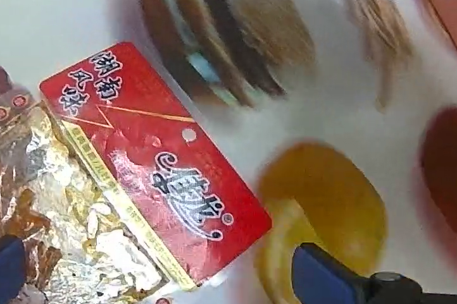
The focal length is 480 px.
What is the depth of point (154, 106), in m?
0.199
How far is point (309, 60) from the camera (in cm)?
22.9
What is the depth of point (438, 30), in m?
0.271
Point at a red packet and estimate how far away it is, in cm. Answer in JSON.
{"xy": [174, 188], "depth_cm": 18.5}
